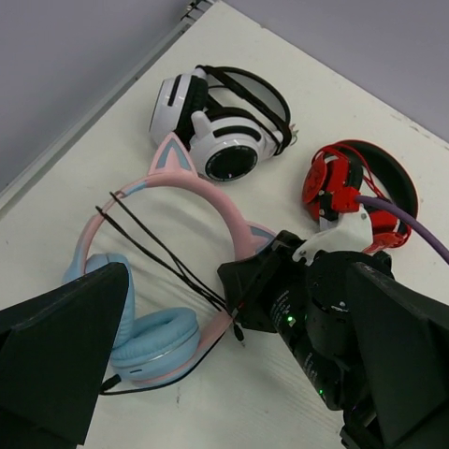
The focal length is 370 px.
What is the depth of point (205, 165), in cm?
42.7
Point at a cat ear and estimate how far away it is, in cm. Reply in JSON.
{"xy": [171, 158], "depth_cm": 35.5}
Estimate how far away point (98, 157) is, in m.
0.452
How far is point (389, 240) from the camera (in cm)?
45.7
